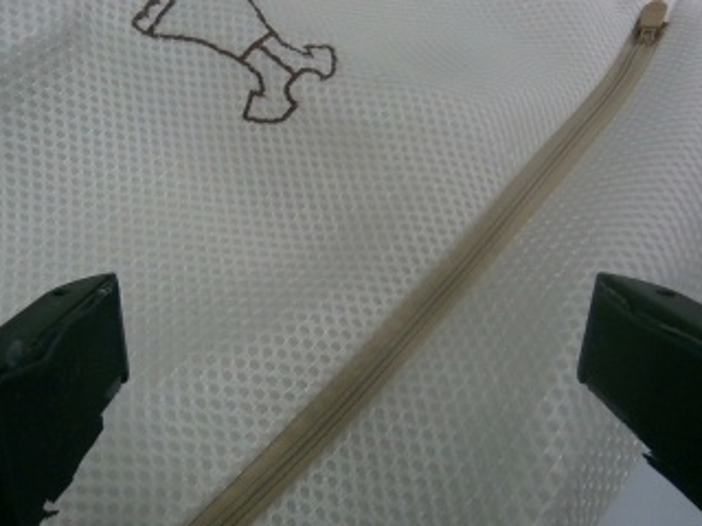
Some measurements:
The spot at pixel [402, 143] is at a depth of 18cm.
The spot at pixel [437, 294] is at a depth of 16cm.
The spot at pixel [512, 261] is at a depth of 17cm.
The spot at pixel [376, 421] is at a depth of 14cm.
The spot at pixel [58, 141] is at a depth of 16cm.
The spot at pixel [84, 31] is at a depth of 16cm.
